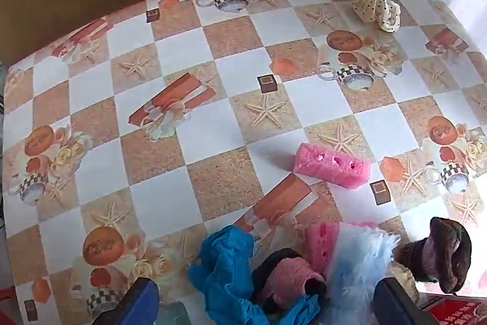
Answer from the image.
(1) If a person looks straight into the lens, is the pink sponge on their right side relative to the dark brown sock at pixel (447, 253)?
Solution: yes
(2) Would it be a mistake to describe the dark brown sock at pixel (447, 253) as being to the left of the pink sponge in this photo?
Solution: yes
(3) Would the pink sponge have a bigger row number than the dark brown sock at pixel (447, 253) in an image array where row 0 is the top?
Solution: no
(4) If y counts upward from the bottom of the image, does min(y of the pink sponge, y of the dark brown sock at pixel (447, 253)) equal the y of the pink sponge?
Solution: no
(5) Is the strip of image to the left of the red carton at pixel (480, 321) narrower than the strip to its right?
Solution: no
